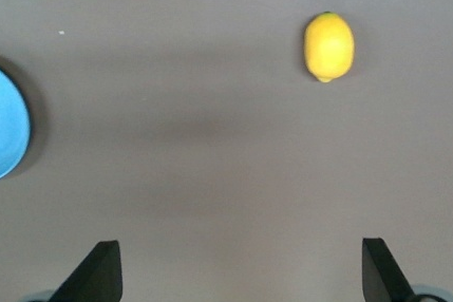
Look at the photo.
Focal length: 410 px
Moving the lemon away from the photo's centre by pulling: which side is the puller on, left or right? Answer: Right.
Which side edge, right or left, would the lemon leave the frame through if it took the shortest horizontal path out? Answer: Right.
